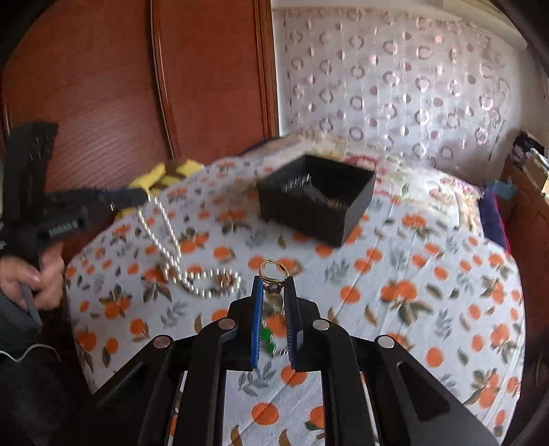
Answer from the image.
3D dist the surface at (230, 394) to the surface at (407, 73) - 86.5 inches
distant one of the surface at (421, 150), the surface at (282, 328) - The surface at (421, 150)
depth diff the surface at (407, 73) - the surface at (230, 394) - 40.9 inches
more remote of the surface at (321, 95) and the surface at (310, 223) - The surface at (321, 95)
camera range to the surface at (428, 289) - 7.4 inches
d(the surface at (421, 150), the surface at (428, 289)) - 78.7 inches
